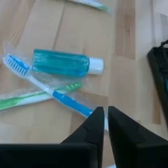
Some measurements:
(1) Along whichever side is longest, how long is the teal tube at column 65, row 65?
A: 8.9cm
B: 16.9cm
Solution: A
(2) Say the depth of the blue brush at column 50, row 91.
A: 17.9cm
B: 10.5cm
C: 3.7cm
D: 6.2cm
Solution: A
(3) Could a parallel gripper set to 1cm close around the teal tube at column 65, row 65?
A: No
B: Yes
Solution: A
